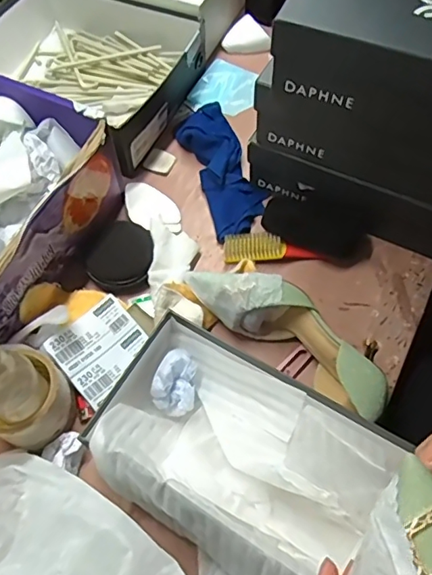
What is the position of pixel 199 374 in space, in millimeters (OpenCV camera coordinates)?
(-18, 94, 568)

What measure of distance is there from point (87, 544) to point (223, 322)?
0.898ft

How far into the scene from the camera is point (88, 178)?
0.64 m

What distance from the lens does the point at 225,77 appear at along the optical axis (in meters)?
0.83

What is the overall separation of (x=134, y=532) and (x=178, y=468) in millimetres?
74

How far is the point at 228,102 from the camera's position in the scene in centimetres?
82.1

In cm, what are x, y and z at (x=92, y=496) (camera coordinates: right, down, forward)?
(-11.0, 18.7, 47.6)

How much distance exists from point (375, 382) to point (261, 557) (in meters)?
0.21

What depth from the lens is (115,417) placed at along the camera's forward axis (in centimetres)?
51.6

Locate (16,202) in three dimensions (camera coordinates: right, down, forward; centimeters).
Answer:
(-24.5, -10.5, 64.8)

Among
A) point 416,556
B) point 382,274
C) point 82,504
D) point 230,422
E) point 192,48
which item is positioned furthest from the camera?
point 192,48

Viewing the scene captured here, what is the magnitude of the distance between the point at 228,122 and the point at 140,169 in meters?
0.16

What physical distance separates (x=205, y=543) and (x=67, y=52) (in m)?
0.77

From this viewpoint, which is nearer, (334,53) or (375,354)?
(334,53)

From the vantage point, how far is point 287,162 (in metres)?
0.66

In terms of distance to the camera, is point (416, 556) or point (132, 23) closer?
point (416, 556)

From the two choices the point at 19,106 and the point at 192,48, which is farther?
the point at 192,48

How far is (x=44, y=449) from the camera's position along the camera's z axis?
568mm

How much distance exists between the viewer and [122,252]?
66.7 centimetres

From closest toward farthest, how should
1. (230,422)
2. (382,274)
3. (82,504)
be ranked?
(82,504), (230,422), (382,274)

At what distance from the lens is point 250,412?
53.7 centimetres

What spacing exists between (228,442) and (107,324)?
204mm

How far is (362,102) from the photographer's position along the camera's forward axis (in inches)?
20.54
